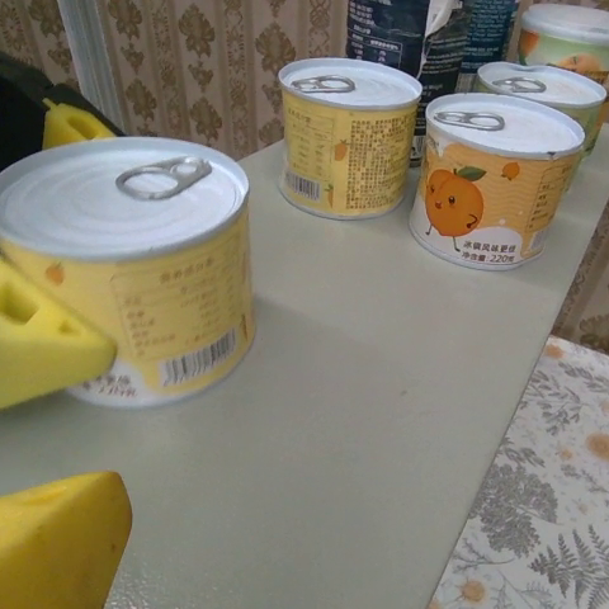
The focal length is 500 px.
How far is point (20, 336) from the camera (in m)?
0.127
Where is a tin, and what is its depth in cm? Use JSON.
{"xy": [127, 227], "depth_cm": 13.8}
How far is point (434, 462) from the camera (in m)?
0.160
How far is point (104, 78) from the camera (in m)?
0.860
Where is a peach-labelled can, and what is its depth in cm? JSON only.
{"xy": [501, 152], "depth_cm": 20.8}
